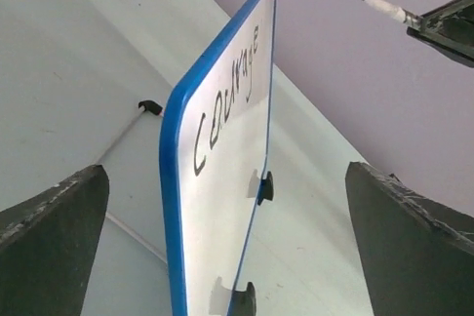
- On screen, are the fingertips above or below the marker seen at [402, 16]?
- below
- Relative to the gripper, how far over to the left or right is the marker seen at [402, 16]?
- right 133 mm
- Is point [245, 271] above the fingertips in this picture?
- no
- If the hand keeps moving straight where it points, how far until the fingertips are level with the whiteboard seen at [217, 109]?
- approximately 51 mm
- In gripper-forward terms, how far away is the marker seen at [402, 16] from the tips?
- approximately 185 mm
